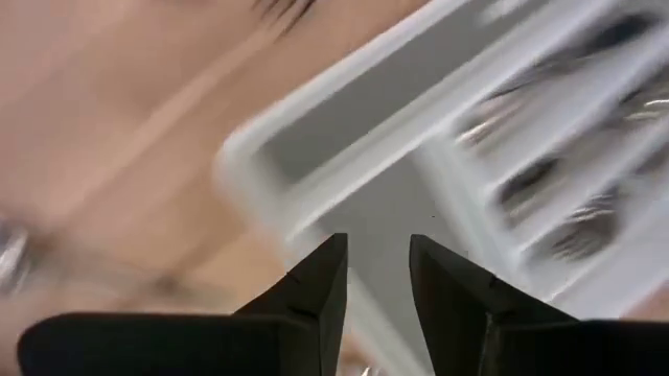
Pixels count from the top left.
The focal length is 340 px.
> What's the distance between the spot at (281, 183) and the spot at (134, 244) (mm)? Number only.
105
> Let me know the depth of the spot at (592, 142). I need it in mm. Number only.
263
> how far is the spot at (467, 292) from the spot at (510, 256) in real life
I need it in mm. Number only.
214
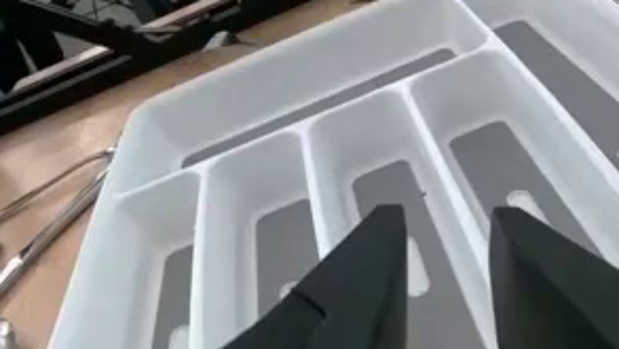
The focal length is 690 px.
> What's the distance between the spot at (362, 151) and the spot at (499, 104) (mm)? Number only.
82
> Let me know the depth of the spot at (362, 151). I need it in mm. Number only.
395
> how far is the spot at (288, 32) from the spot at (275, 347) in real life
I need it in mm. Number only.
621
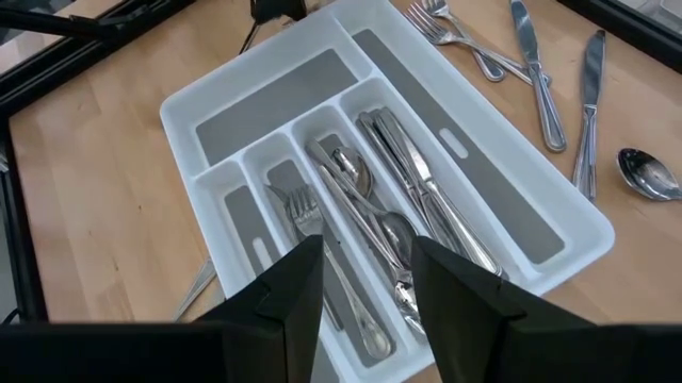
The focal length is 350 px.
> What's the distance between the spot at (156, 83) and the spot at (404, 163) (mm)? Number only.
388
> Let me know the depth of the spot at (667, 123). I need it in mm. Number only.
340
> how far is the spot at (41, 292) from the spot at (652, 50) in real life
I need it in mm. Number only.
742
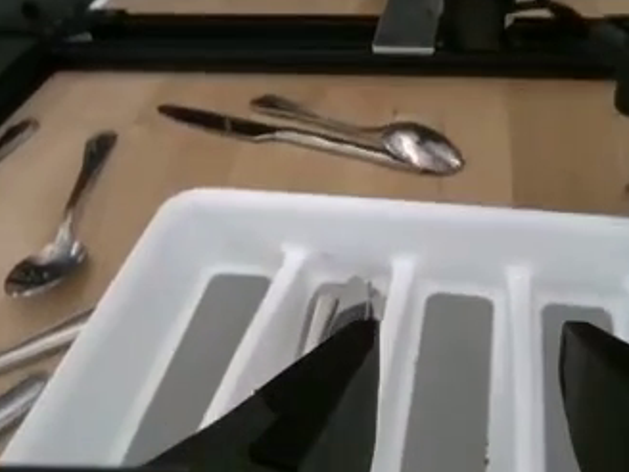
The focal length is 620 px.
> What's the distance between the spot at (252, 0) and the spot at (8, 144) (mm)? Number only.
277
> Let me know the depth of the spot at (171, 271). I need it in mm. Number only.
323
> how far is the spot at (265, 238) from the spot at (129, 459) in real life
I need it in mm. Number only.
128
